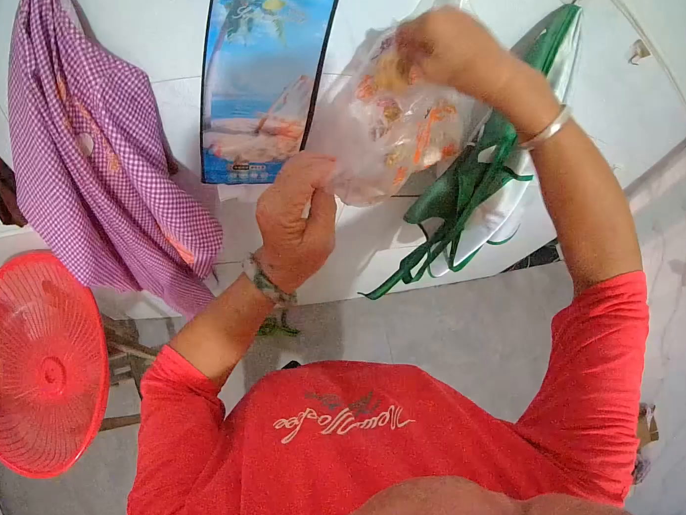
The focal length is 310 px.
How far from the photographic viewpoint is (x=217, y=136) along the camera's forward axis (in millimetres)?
307

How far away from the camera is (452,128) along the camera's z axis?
36.2 centimetres

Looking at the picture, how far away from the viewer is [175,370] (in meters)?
0.27

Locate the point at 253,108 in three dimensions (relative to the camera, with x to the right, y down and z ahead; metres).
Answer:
(-0.098, -0.160, 0.292)

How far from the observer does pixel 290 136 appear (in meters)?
0.33

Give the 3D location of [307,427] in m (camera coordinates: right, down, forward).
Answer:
(-0.034, 0.160, 0.255)

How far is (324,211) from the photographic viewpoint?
0.25 m

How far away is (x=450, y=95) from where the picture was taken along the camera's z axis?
0.31 m

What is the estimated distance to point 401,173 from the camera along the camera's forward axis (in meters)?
0.35

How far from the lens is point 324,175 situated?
0.777 feet

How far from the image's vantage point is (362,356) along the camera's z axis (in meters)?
1.36

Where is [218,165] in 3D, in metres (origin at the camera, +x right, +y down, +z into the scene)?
(-0.154, -0.112, 0.343)

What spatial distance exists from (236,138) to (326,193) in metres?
0.15
